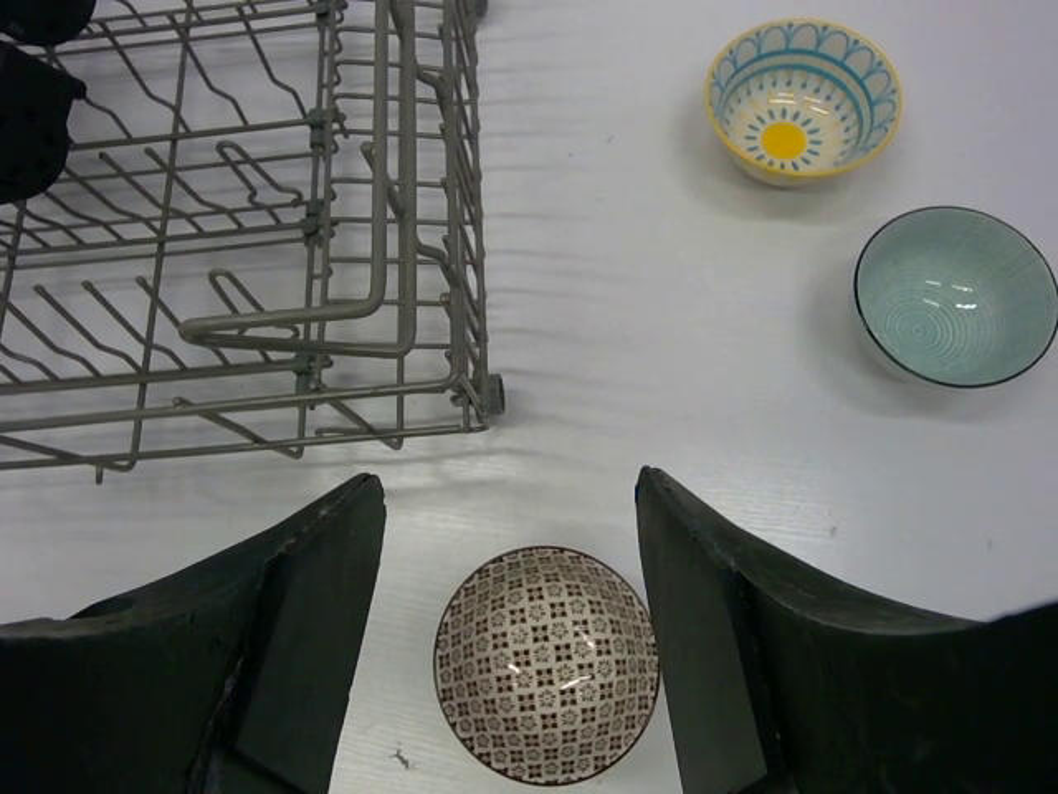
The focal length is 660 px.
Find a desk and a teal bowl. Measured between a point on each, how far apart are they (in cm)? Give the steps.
Desk: pixel (629, 331), depth ≈ 43.9 cm
Teal bowl: pixel (956, 295), depth ≈ 40.3 cm
Difference across the image ≈ 20.0 cm
Depth difference = 43.9 − 40.3 = 3.6 cm
Total distance = √(difference across the image² + depth difference²) = √(20.0² + 3.6²) = 20.3 cm
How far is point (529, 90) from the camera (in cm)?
49.6
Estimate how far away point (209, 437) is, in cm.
43.3
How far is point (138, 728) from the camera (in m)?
0.059
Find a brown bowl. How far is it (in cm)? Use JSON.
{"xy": [546, 662], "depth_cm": 37.9}
